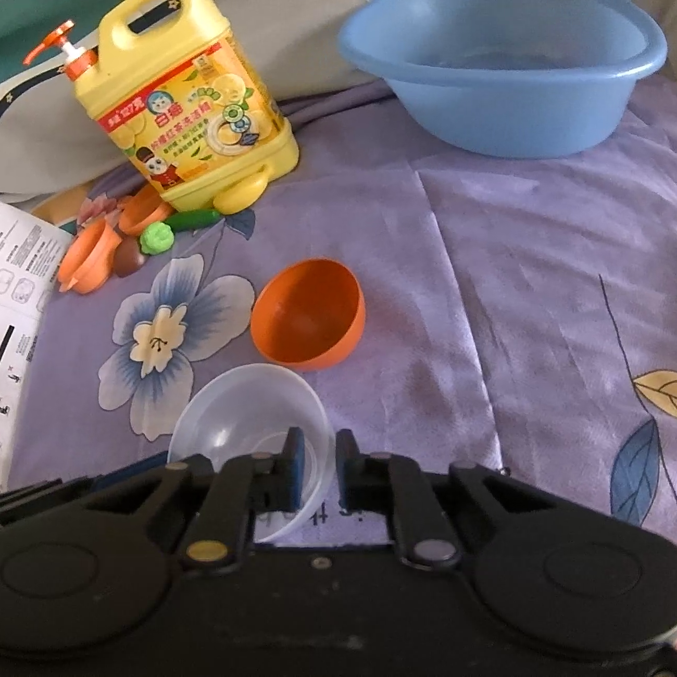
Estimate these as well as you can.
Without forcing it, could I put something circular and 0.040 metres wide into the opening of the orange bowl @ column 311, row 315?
yes
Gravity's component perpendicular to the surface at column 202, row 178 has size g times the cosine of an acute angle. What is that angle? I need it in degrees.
88°
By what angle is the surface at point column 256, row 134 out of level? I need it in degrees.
88°
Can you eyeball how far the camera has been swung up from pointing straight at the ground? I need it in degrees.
36°
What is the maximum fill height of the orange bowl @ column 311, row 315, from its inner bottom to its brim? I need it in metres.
0.026 metres
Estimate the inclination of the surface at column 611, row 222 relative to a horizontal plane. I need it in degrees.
0°
